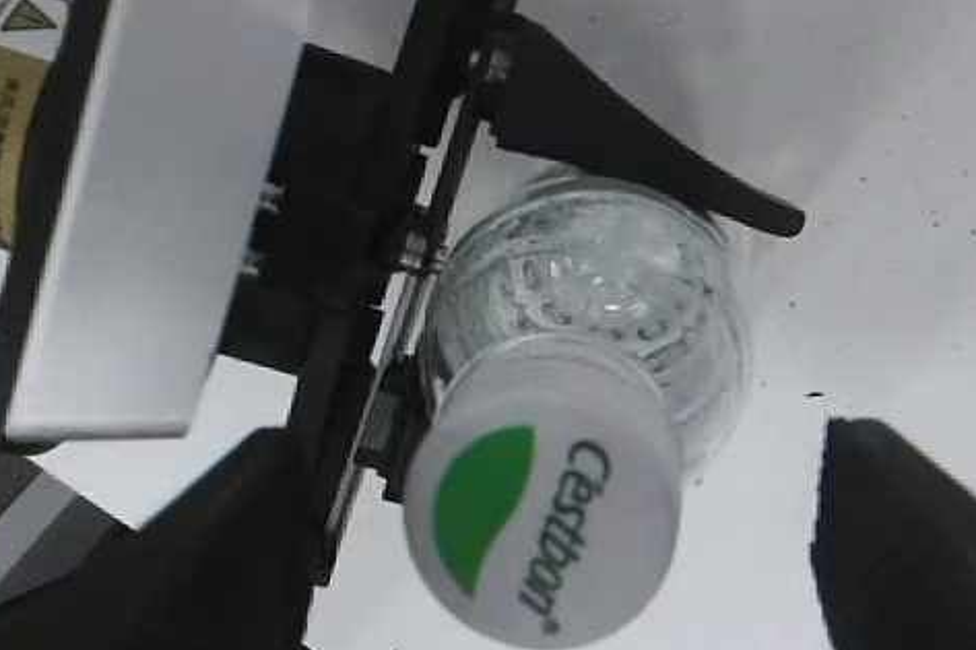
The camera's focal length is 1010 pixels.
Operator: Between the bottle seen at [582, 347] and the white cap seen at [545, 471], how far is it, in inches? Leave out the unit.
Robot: 0.8
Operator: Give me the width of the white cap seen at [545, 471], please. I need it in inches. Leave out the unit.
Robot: 1.2
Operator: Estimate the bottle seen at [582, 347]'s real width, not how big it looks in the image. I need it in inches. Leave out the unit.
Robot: 2.1
